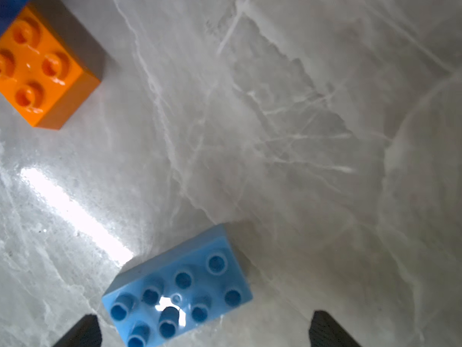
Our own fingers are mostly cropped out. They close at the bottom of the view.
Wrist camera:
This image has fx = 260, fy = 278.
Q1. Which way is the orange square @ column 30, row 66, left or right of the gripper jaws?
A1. left

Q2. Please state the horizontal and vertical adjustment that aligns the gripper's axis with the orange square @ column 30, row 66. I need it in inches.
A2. left 2.8, up 3.2

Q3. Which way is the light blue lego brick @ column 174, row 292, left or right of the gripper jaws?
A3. left

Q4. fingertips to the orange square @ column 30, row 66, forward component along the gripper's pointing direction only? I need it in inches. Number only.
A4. 2.0

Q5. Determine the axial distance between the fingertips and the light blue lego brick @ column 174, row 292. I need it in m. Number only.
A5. 0.019

